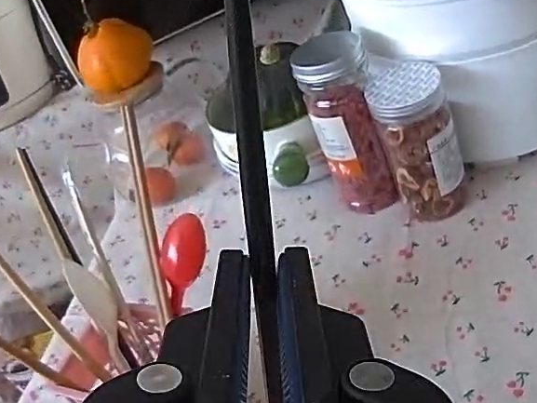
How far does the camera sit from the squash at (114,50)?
approx. 0.540 m
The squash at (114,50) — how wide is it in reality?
approx. 0.076 m
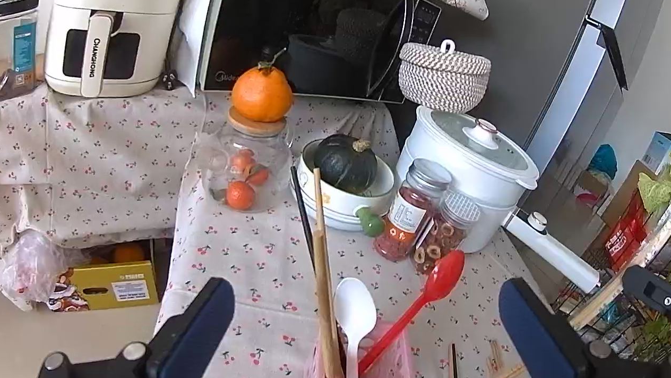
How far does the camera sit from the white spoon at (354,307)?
approx. 0.238 m
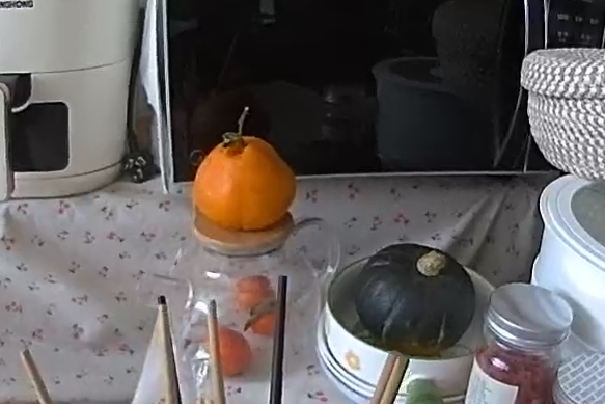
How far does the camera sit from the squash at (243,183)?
approx. 0.474 m
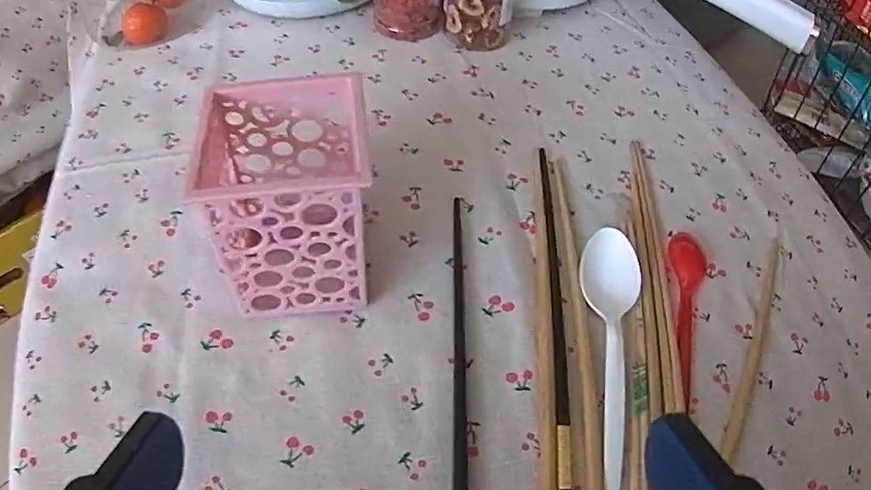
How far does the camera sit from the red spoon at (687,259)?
approx. 0.308 m
